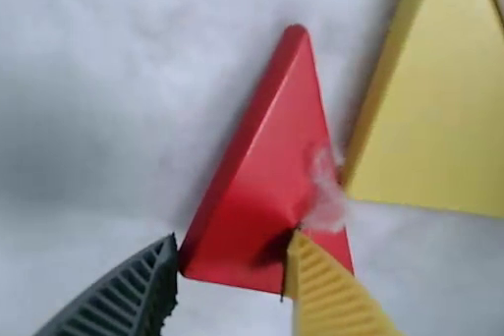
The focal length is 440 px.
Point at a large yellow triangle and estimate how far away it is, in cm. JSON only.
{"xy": [435, 140], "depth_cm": 11.7}
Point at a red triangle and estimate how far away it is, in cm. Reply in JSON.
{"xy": [260, 192], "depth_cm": 11.6}
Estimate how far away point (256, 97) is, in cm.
11.1
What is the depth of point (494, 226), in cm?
13.6
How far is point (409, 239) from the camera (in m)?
0.139
